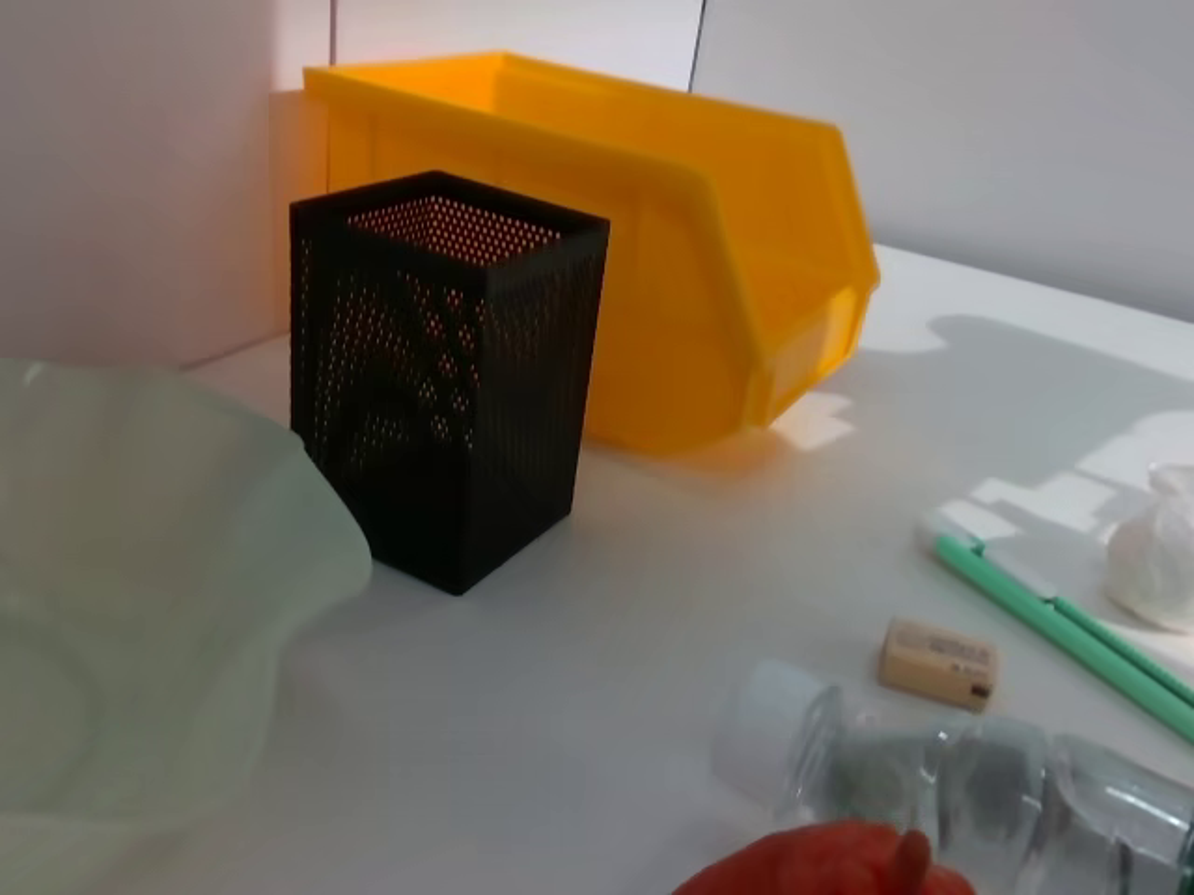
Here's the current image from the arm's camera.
the pen holder seen at (450, 373) width estimate = 9.9 centimetres.
dist the trash can seen at (635, 245) to the pen holder seen at (450, 373) = 11.8 centimetres.
3D dist the knife seen at (1064, 625) to the eraser seen at (937, 664) = 5.9 centimetres.
